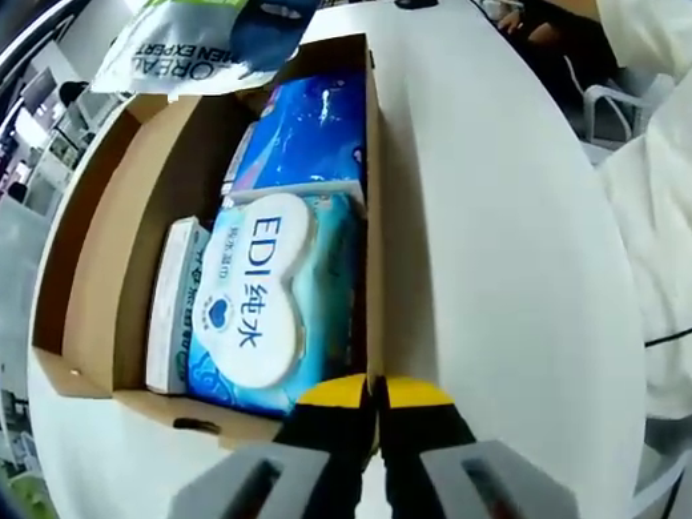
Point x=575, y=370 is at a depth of 13.7 centimetres.
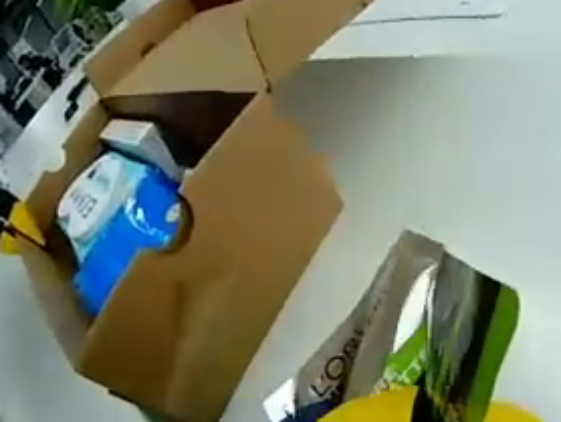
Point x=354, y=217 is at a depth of 27.9 centimetres.
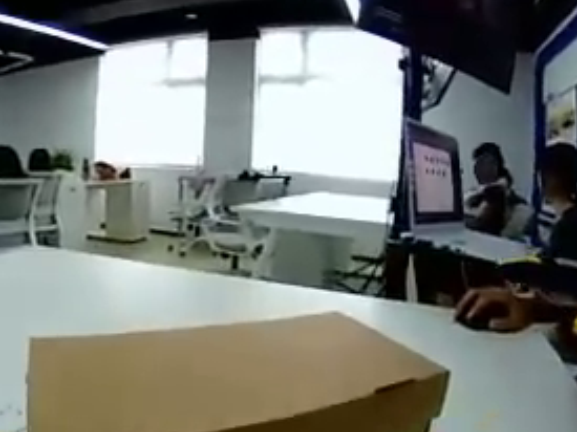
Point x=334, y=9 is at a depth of 467.9 centimetres.
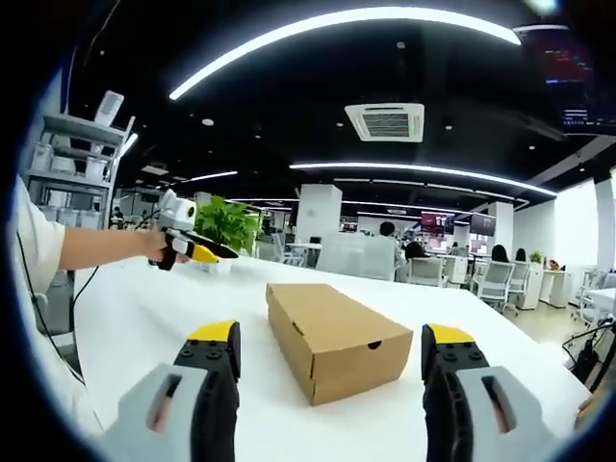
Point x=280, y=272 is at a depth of 101.9 centimetres.
